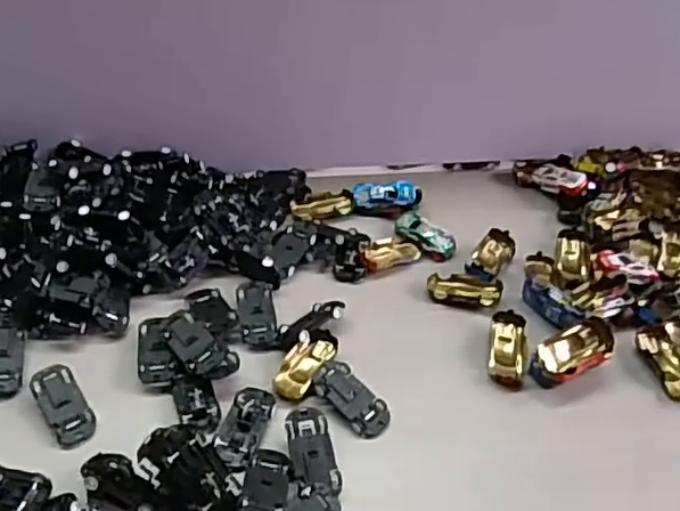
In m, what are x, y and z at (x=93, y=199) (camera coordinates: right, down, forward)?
(-0.219, -0.050, 0.584)

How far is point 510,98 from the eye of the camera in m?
1.389

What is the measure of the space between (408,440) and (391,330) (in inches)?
3.96

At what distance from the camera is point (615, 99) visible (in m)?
1.265

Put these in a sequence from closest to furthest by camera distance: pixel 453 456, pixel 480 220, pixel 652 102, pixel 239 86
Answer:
1. pixel 453 456
2. pixel 480 220
3. pixel 652 102
4. pixel 239 86

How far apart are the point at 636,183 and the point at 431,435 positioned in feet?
1.276

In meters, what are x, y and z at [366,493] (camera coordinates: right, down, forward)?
(0.018, 0.163, 0.461)

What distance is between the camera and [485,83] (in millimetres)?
1404

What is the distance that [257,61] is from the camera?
1361mm

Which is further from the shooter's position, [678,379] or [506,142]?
[506,142]

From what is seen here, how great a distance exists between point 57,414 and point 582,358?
0.393m

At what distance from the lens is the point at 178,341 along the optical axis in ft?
1.688

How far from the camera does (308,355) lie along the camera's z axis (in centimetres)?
53.6

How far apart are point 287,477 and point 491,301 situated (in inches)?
9.43

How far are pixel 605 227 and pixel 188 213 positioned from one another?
39.1 centimetres

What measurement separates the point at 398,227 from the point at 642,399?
10.02 inches

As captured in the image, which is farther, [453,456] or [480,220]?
[480,220]

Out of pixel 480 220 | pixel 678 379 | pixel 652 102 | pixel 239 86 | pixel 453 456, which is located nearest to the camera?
pixel 453 456

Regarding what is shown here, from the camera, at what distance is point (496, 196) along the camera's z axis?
71.1 centimetres

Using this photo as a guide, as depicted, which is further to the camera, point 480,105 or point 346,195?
point 480,105

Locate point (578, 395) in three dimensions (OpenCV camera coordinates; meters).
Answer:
(0.184, 0.108, 0.532)

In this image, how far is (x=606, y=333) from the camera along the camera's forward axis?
1.754 ft

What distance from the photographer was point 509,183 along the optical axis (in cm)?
73.5
